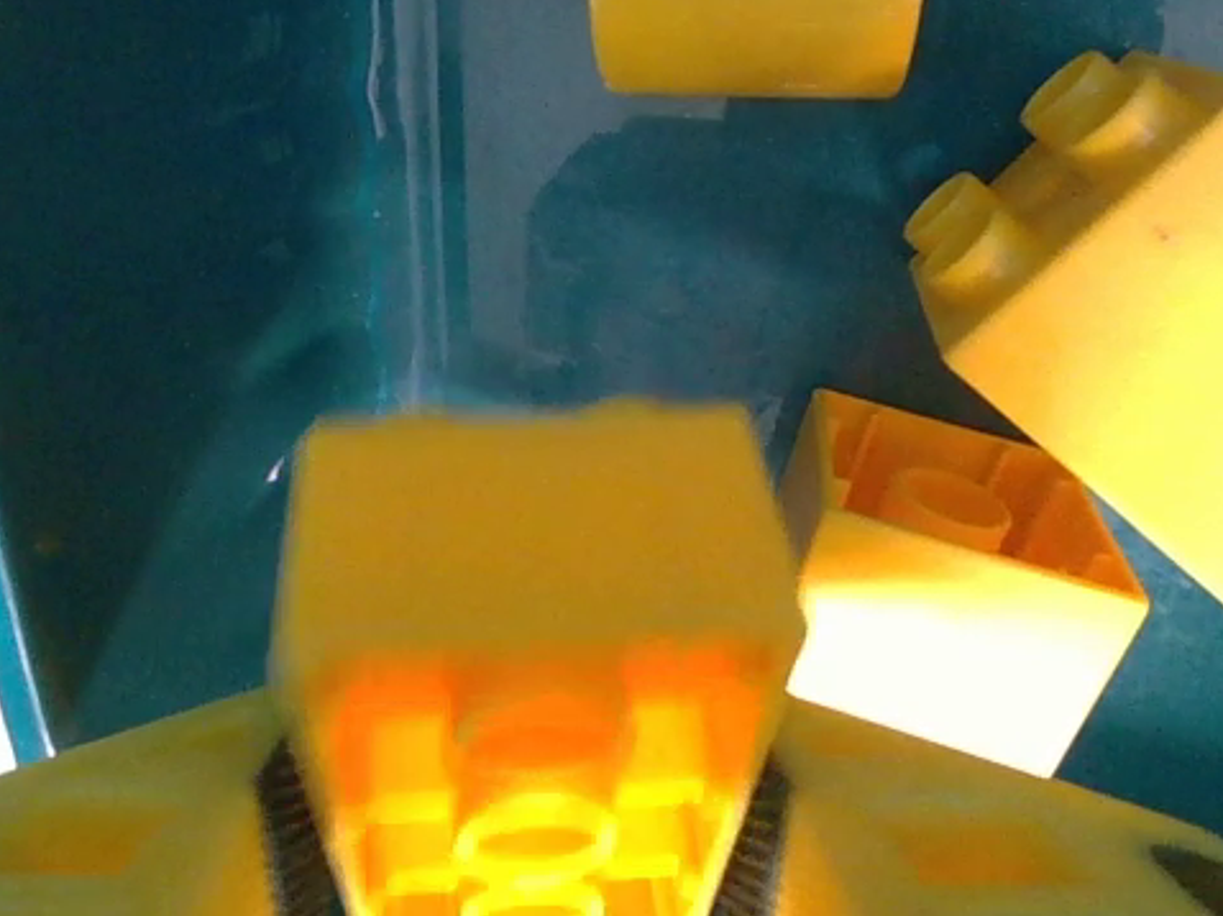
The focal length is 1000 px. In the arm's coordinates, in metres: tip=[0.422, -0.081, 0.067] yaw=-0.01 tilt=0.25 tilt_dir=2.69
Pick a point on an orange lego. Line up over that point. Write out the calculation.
Orange lego: pixel (541, 628)
Where the gripper would land: (522, 738)
Error right in the picture ~ 0.007 m
Error up in the picture ~ 0.028 m
Picture right, in the arm's axes = (cos(yaw), sin(yaw)) = (cos(-0.01), sin(-0.01)) = (1.000, -0.010)
Picture up, in the arm's axes = (-sin(yaw), cos(yaw)) = (0.010, 1.000)
Move = error right * picture right + error up * picture up = 0.007 * (1.000, -0.010) + 0.028 * (0.010, 1.000) = (0.007, 0.028) m
Goal = tip + move = (0.422, -0.081) + (0.007, 0.028) = (0.429, -0.053) m
Length of the move = sqrt(0.007**2 + 0.028**2) = 0.029 m
Lined up before the move (within 0.02 m)? 0.029 >= 0.02, so no
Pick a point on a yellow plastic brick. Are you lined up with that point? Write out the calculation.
Yellow plastic brick: pixel (1127, 290)
Where the gripper would land: (522, 738)
Error right in the picture ~ 0.049 m
Error up in the picture ~ 0.041 m
Picture right, in the arm's axes = (cos(yaw), sin(yaw)) = (cos(-0.01), sin(-0.01)) = (1.000, -0.010)
Picture up, in the arm's axes = (-sin(yaw), cos(yaw)) = (0.010, 1.000)
Move = error right * picture right + error up * picture up = 0.049 * (1.000, -0.010) + 0.041 * (0.010, 1.000) = (0.049, 0.041) m
Goal = tip + move = (0.422, -0.081) + (0.049, 0.041) = (0.471, -0.040) m
Length of the move = sqrt(0.049**2 + 0.041**2) = 0.064 m
Lined up (within 0.02 m)? 0.064 >= 0.02, so no
